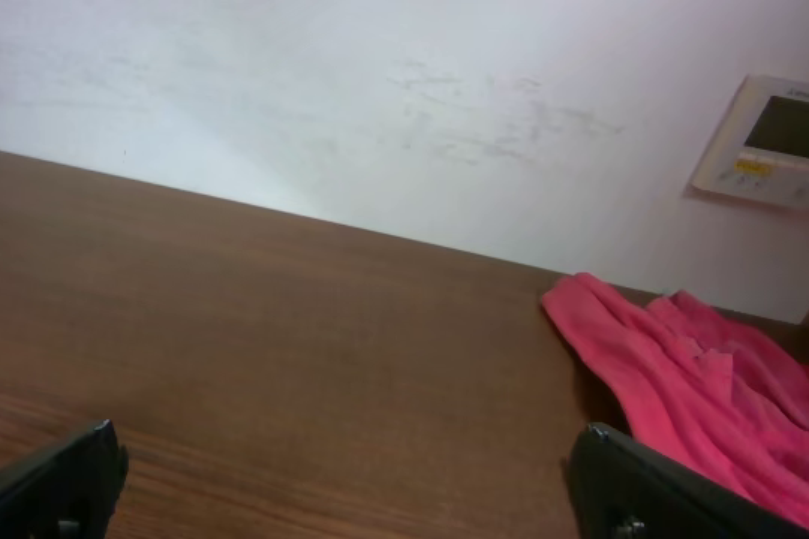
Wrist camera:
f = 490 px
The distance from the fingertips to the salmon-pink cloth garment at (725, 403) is 409 mm.
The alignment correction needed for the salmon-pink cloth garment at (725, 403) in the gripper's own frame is 291 mm right and 178 mm down.
